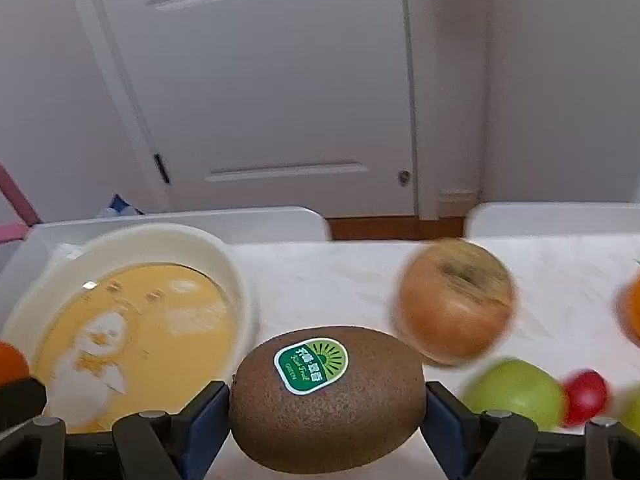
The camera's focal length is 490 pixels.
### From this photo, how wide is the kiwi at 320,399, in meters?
0.052 m

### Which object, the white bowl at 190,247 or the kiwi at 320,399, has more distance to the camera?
The white bowl

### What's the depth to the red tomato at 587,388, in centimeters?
23.7 cm

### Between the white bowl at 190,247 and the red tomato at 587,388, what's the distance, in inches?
11.3 in

